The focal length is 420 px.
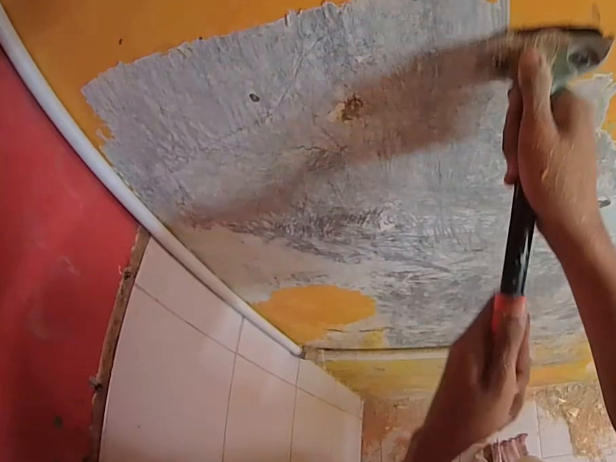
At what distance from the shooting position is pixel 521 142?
0.787ft

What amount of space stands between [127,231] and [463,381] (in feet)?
1.568

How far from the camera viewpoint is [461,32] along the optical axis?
10.84 inches

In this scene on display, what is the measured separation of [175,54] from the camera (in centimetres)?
34.8

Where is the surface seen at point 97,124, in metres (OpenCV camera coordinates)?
(-0.263, -0.114, 0.448)

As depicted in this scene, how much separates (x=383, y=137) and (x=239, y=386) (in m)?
0.601

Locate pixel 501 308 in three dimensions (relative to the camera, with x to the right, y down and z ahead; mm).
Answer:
(139, 59, 282)

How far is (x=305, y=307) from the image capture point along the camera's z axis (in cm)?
81.4

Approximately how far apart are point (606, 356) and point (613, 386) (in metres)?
0.033

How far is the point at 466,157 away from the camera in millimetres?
396

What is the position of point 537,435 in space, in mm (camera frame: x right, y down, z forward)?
(781, 793, 1261)

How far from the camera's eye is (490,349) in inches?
11.06

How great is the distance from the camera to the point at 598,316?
0.841ft

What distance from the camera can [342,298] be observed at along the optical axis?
767 mm

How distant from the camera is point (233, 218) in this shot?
569mm
